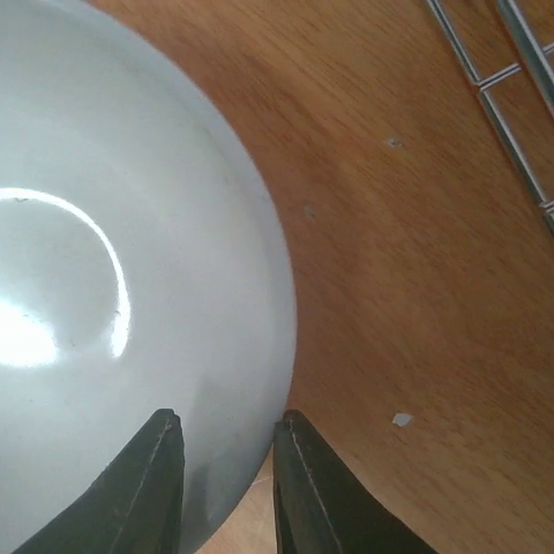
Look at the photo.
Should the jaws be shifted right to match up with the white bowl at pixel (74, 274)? No
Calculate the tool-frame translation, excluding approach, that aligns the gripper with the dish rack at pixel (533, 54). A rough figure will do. Right: 8 centimeters, then up: 7 centimeters
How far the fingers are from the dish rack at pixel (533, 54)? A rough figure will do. Approx. 13 centimeters
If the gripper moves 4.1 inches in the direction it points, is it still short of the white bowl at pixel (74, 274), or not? No
